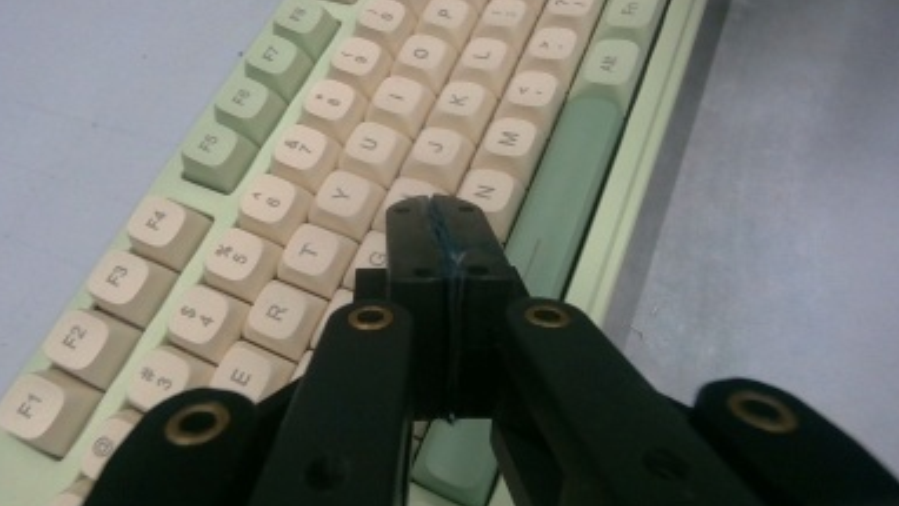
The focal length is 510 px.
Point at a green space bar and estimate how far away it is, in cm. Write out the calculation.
Location: (556, 210)
Endpoints: (532, 183), (594, 206)
Apparent size = √((594 - 532)² + (206 - 183)²) = 66 px
Actual size ≈ 1.8 cm
Depth = focal length · actual size / apparent size = 510 · 1.8 / 66 = 13.9 cm
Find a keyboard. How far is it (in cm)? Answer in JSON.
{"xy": [488, 97], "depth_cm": 15.4}
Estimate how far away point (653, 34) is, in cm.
16.1
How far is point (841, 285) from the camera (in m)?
0.140
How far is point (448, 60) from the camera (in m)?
0.164
